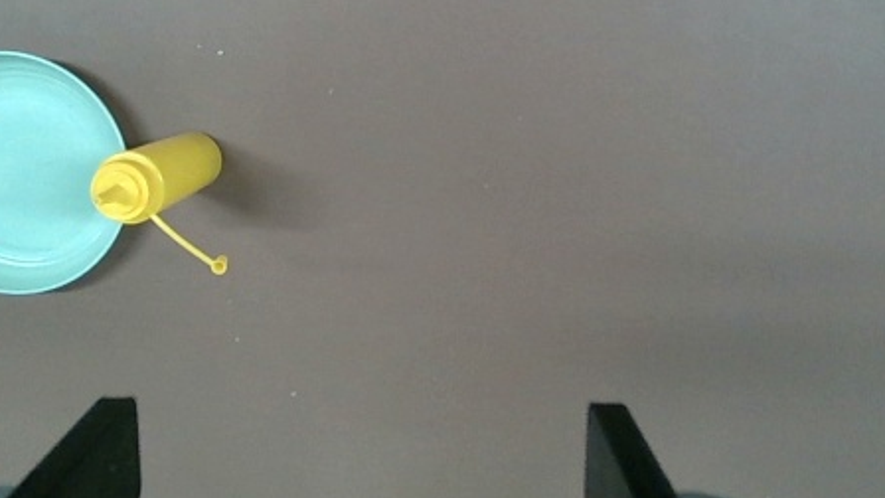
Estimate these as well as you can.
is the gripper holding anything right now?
no, it's empty
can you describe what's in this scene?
a yellow squeeze bottle with its cap strap hanging off sits by the edge of a turquoise plate on the left, which is partly cut off. the rest is a mostly bare grey-brown surface with a few tiny specks. two dark gripper fingers poke in at the bottom.
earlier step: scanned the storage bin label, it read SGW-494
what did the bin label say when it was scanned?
SGW-494
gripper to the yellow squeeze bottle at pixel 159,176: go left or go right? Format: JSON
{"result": "left"}
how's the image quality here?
a bit soft and grainy
